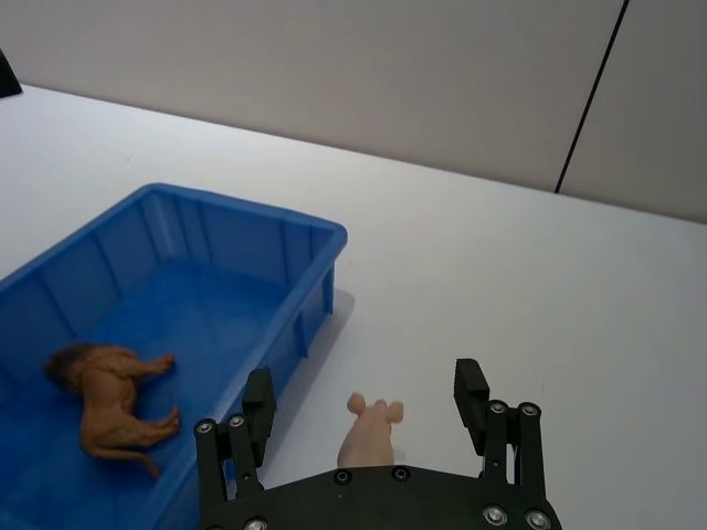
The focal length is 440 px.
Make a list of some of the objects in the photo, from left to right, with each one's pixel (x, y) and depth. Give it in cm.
1. brown toy lion: [106, 378], 25.5 cm
2. blue plastic bin: [231, 287], 36.2 cm
3. pink toy pig: [367, 443], 21.5 cm

